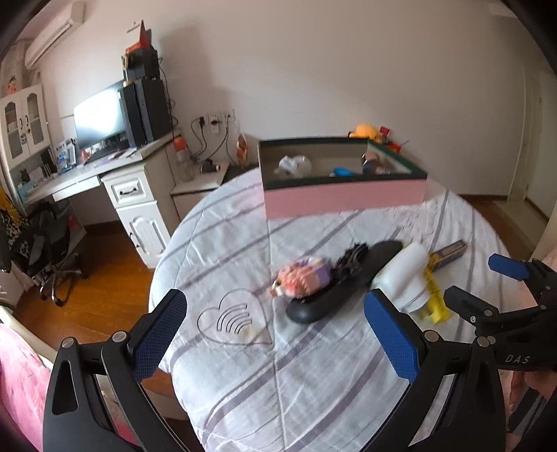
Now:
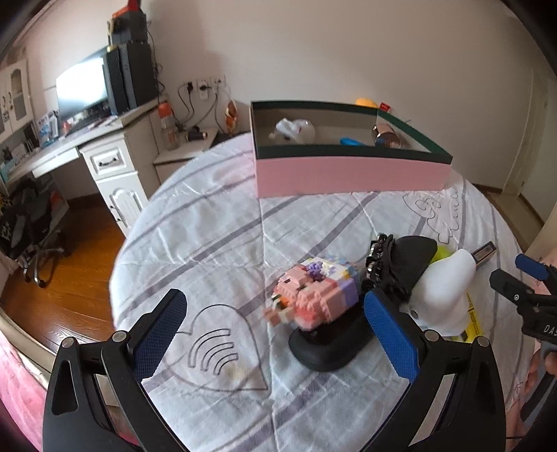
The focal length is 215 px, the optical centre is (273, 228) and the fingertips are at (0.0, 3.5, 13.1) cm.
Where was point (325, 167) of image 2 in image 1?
[316, 194]
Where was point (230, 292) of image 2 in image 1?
[247, 281]
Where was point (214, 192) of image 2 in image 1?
[233, 216]
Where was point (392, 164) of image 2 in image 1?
[375, 186]
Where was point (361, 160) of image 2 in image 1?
[349, 186]
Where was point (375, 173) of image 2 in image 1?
[360, 195]
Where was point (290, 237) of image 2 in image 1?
[289, 245]
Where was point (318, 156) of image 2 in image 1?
[313, 185]
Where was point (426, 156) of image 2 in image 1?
[405, 177]
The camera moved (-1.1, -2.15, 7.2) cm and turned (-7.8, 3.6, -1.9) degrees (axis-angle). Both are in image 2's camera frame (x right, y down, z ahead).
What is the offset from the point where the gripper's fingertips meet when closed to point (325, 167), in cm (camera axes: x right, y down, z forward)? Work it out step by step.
Same point in image 1: (316, 194)
Lens distortion: too large to triangulate
Depth by eye ≈ 21.2 cm
Right of the camera ≈ 5.5 cm
Down from the camera ≈ -6.4 cm
Offset = (right, down, depth) − fingertips = (5.5, -6.4, 21.2) − (0.0, 3.5, 13.1) = (5.5, -9.9, 8.1) cm
Between the fingers? no
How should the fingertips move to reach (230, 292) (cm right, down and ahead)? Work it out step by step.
Same point in image 1: (247, 281)
Lens distortion: small
Without the rotation = (247, 281) rotated by (7.8, -3.6, 1.9) degrees = (233, 250)
Parallax in y = 250 − 292 = -42 px
Pixels from centre = 250 − 228 = 22 px
Depth = (focal length × move down − pixels from centre × move ahead) ÷ parallax = (215 × (-2.15) − 22 × 7.2) ÷ (-42) = (-462.25 − 158.4) ÷ (-42) = -620.65 ÷ (-42) = 14.8 cm
Right of the camera ≈ -3.1 cm
Down from the camera ≈ 4.6 cm
Offset = (right, down, depth) − fingertips = (-3.1, 4.6, 14.8) − (0.0, 3.5, 13.1) = (-3.1, 1.1, 1.7) cm
Between the fingers? maybe
